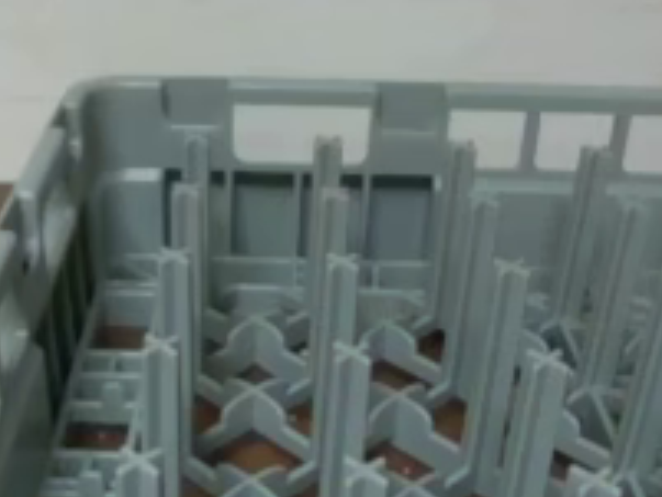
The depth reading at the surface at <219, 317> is 0.451 m.
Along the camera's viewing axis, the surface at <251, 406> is 0.393 m out.
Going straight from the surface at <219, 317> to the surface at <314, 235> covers 0.059 m.
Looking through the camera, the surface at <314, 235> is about 0.477 m away.
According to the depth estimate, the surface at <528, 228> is 0.502 m from the camera.
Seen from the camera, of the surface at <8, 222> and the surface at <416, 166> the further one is the surface at <416, 166>.
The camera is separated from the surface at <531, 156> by 0.496 m.
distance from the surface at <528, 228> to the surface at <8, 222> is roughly 0.251 m
